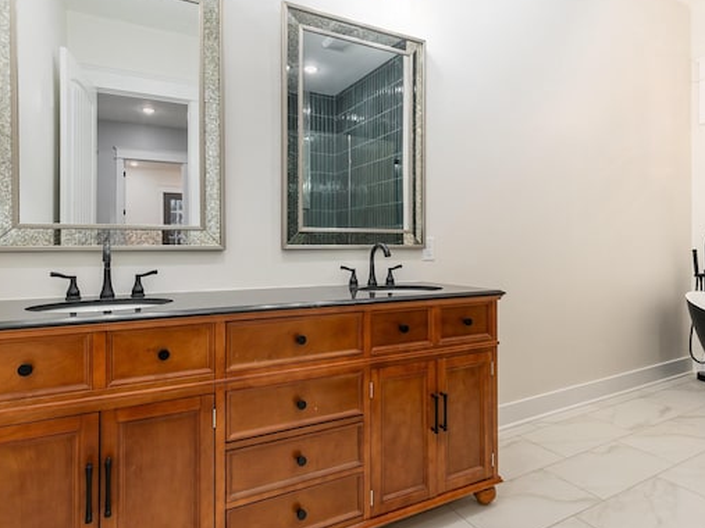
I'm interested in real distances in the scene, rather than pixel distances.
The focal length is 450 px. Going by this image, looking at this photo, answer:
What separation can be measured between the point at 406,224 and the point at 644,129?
2.46m

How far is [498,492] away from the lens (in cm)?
219

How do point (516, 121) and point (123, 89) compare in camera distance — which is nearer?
point (123, 89)

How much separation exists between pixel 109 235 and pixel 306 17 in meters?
1.38

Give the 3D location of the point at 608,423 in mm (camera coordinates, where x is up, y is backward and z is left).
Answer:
(-1031, -2992, -1657)

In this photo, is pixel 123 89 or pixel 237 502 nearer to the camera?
pixel 237 502

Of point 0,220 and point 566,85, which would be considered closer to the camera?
point 0,220

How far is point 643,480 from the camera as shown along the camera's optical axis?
7.48 feet

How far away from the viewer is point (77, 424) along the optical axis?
1.26 m

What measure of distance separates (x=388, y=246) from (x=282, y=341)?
3.38ft

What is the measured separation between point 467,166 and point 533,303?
1.04 m

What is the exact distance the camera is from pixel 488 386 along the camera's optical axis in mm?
2064

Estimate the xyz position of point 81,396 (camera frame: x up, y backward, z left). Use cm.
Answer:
(-37, -127, 76)

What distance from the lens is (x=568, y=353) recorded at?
3208 millimetres

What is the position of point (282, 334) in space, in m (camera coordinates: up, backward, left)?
(-0.24, -1.57, 0.24)

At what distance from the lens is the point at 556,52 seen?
3098 mm

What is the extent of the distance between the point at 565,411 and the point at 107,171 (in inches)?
123

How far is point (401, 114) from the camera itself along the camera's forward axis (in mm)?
2489

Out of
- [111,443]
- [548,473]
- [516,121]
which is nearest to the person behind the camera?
[111,443]

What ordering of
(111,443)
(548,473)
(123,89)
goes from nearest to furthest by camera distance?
(111,443)
(123,89)
(548,473)

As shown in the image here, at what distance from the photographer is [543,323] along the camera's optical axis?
3080 mm

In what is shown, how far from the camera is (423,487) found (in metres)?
1.88

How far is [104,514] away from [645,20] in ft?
15.3
